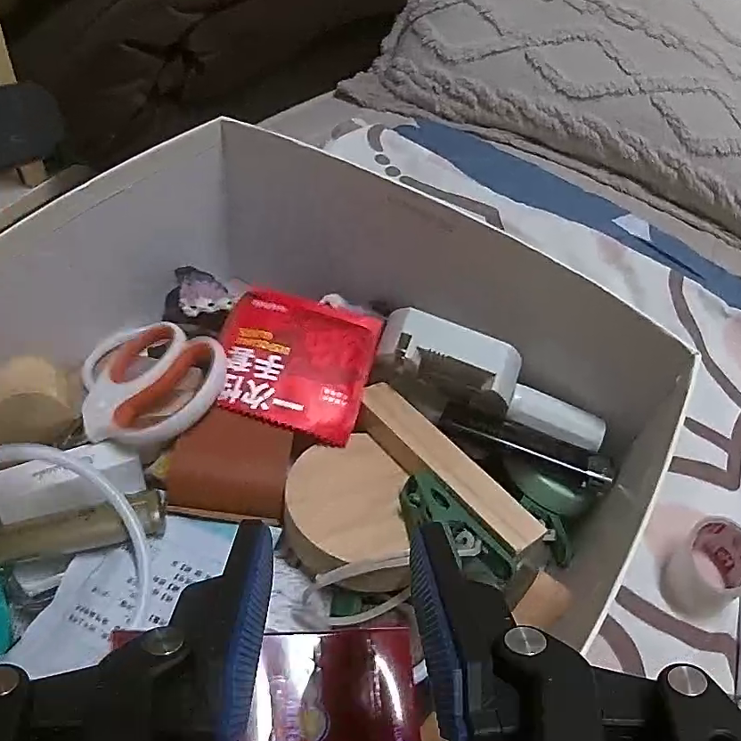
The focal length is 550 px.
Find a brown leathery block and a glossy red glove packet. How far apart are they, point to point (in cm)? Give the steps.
Brown leathery block: pixel (232, 467), depth: about 20.2 cm
Glossy red glove packet: pixel (299, 377), depth: about 22.2 cm
Difference across the image: about 4.2 cm
Depth difference = 22.2 - 20.2 = 2.0 cm
Total distance = sqrt(difference across the image^2 + depth difference^2) = sqrt(4.2^2 + 2.0^2) = 4.7 cm
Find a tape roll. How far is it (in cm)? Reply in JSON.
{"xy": [707, 560], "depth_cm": 21.7}
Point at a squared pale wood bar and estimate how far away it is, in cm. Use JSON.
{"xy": [446, 461], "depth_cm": 20.3}
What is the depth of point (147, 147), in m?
0.42
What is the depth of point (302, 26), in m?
0.45
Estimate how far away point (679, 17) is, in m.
0.38
